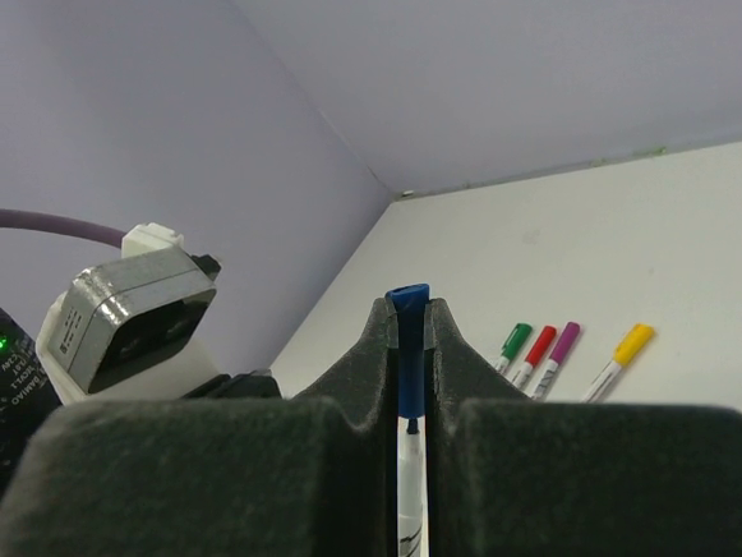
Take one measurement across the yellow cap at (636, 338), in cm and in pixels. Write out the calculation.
True size: about 4.0 cm
Edges: (616, 362), (648, 325)
Apparent size = sqrt((648 - 616)^2 + (362 - 325)^2) = 49 px
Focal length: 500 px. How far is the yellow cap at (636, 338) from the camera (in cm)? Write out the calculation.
Depth = focal length * true size / apparent size = 500 * 4.0 / 49 = 40.8 cm
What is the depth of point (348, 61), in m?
0.762
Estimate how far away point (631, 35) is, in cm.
51.6
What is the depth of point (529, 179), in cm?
70.4
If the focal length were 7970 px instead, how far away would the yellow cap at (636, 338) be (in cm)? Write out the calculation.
Depth = focal length * true size / apparent size = 7970 * 4.0 / 49 = 650.6 cm
